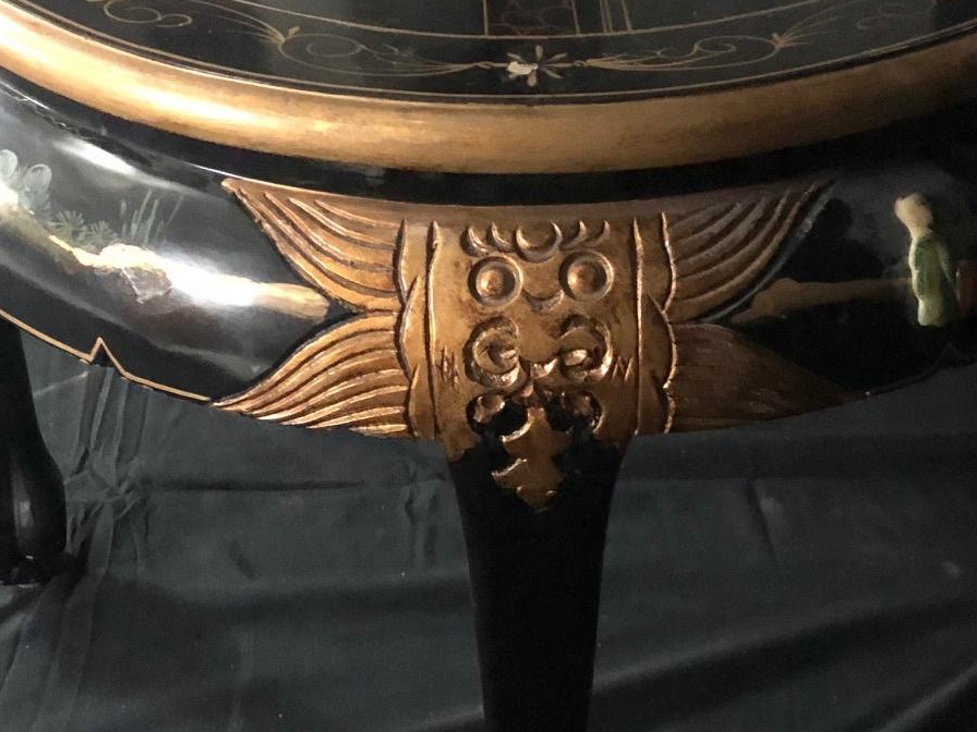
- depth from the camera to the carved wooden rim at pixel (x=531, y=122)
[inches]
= 43.6
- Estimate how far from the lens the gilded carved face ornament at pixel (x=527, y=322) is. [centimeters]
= 113.5
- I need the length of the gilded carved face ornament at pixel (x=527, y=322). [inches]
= 11.4
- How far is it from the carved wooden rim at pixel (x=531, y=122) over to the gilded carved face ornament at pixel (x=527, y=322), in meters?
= 0.095
